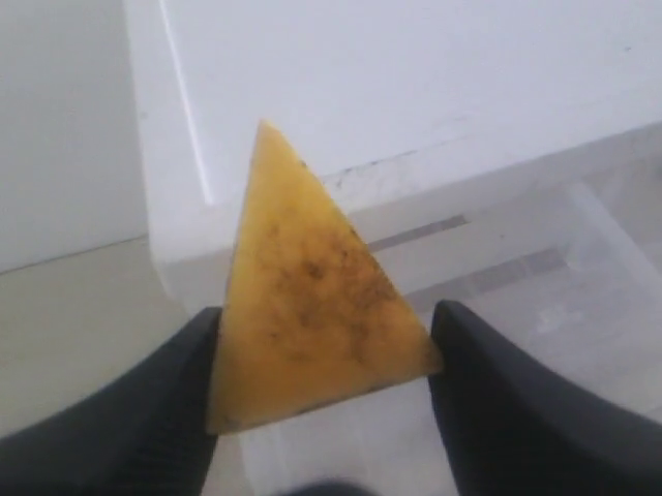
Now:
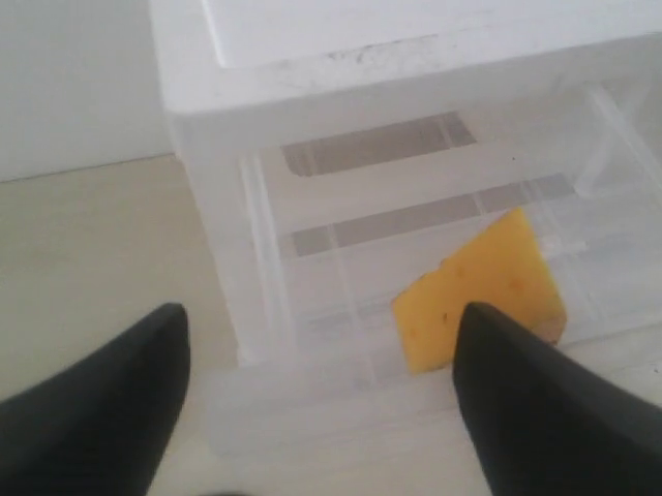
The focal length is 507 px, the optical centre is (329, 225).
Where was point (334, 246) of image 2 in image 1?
hidden
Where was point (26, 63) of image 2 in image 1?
[24, 162]
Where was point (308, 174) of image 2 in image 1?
hidden
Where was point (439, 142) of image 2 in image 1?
[426, 232]
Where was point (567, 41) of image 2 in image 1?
[538, 151]
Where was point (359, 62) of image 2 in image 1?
[339, 188]
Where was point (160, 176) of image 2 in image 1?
hidden
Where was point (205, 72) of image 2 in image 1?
[191, 210]
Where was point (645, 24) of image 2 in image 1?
[614, 124]
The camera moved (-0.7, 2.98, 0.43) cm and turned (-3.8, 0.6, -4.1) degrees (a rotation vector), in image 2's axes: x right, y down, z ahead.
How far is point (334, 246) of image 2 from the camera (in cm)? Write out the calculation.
In image 1: hidden, so can't triangulate
Depth ≈ 25.8 cm
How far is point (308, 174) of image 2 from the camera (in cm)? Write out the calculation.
In image 1: hidden, so can't triangulate
Depth ≈ 24.2 cm
